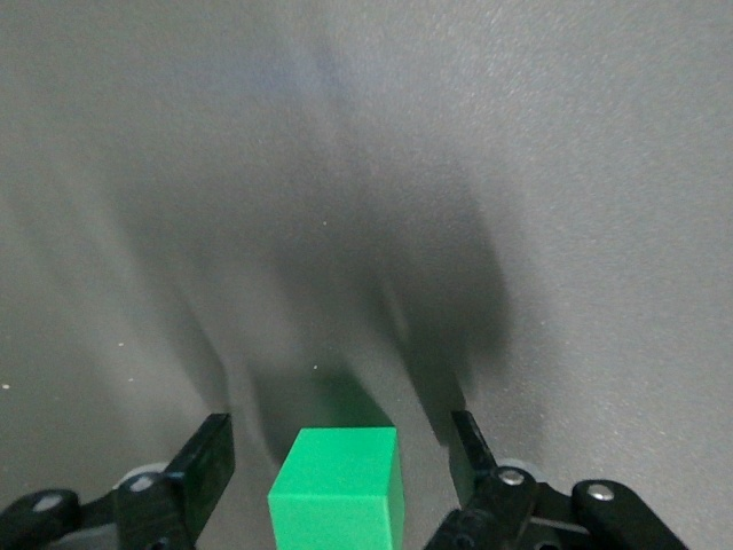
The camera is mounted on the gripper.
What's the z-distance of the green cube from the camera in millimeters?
About 123 mm.

